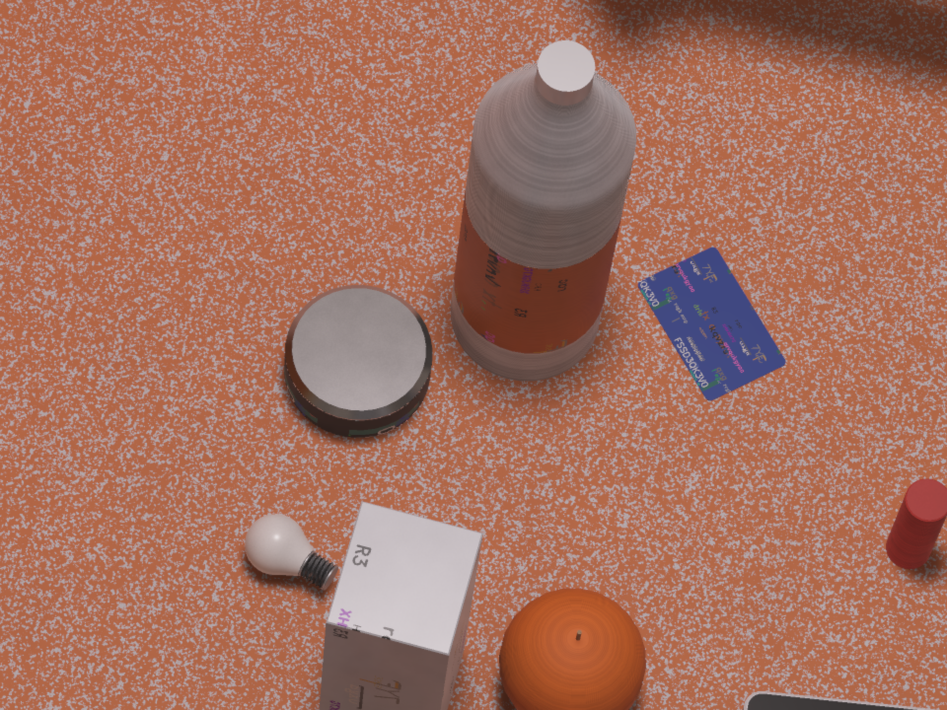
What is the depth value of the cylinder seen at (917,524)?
2.39 meters
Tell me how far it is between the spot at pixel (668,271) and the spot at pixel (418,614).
0.37 meters
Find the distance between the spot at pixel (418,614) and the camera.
2.23 meters
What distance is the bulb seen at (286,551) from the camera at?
2.40 meters
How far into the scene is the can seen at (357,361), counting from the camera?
2.45 meters
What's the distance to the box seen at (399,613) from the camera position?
2.23 meters
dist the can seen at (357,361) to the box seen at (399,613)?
0.26 meters
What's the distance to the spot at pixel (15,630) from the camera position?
2.41 meters
